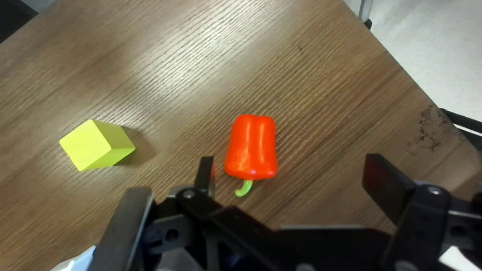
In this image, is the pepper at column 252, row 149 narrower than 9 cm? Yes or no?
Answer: Yes.
